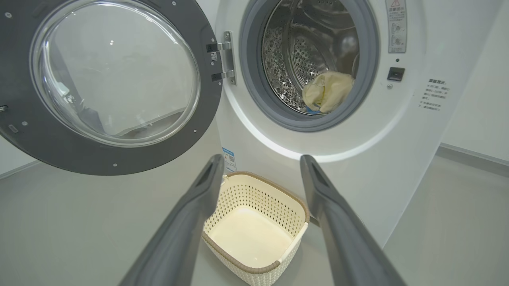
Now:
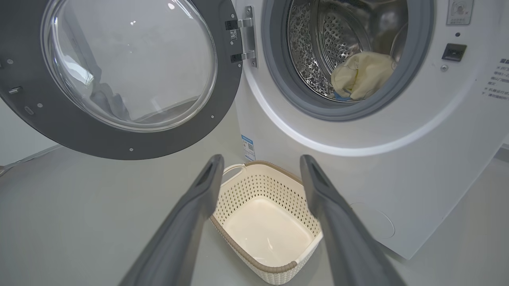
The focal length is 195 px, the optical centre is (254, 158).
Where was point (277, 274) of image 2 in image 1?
[262, 275]
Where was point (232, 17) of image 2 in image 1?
[212, 41]
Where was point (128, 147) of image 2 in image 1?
[113, 163]
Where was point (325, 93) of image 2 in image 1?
[298, 107]
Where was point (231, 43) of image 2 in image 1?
[212, 63]
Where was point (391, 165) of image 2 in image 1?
[356, 168]
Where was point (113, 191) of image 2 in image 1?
[91, 208]
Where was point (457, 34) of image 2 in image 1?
[397, 60]
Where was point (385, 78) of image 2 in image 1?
[347, 94]
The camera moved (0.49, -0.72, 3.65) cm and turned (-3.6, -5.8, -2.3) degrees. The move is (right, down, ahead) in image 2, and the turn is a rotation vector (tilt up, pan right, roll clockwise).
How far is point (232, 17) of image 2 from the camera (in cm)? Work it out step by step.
In image 1: (212, 41)
Lens distortion: small
Without the rotation = (212, 41) rotated by (3.6, 5.8, 2.3) degrees = (236, 24)
Parallax in y = 24 - 17 = 7 px, too small to triangulate
Estimated depth ≈ 41.8 cm
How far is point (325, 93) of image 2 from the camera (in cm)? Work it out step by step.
In image 1: (298, 107)
Lens distortion: small
Without the rotation = (298, 107) rotated by (3.6, 5.8, 2.3) degrees = (323, 94)
Parallax in x = 323 - 325 = -2 px, too small to triangulate
Estimated depth ≈ 52.7 cm
